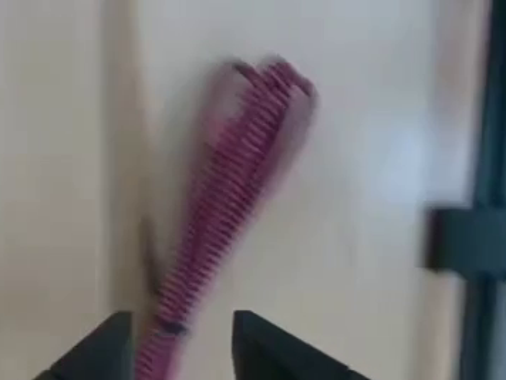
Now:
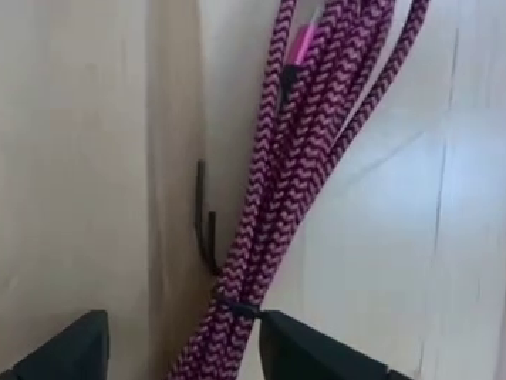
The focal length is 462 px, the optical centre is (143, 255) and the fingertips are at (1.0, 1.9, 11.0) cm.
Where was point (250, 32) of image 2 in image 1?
[181, 123]
